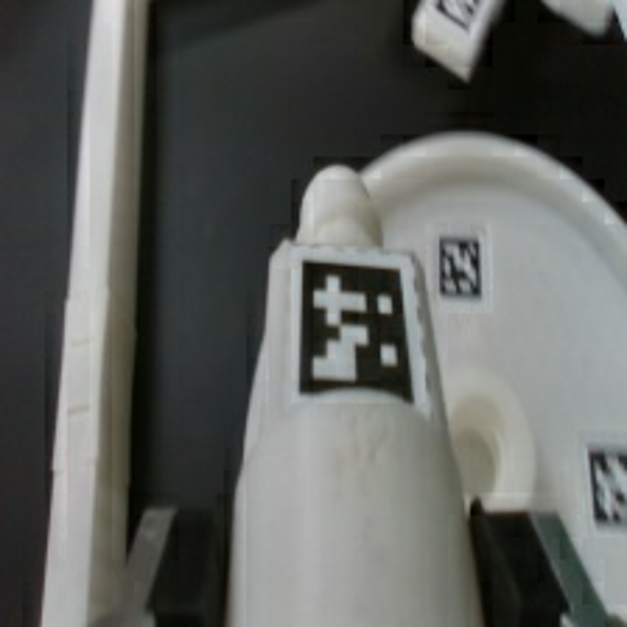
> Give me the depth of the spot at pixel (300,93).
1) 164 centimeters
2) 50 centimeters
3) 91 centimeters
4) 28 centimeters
4
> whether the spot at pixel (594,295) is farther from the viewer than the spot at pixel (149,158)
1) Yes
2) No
2
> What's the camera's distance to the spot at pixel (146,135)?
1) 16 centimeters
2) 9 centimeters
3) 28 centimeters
3
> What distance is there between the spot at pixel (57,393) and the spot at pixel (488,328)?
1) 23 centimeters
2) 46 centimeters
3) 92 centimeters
1
